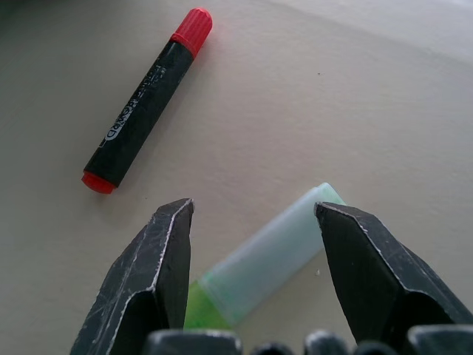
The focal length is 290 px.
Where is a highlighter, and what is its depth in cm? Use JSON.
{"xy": [262, 259], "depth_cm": 12.9}
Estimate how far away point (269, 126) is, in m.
0.157
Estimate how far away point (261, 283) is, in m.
0.125
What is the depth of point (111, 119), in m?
0.160
